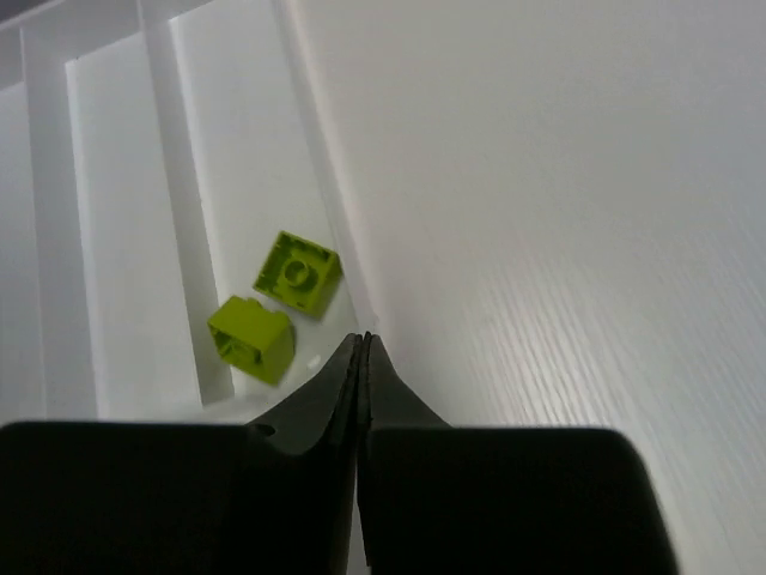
Operator: Planning a pinch grasp on the yellow-green lego located at (254, 338): how wide is it (millimeters)? Answer in JSON.
Robot: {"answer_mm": 41}
